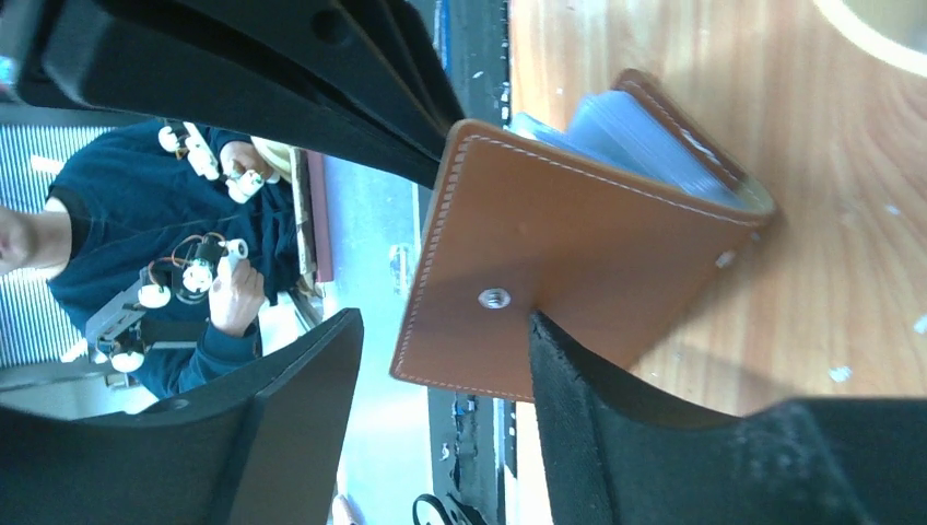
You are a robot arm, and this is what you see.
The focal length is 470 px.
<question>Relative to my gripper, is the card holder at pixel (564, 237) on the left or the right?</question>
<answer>right</answer>
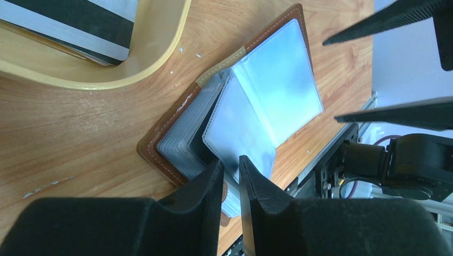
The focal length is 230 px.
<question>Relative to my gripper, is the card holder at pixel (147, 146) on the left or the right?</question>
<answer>left</answer>
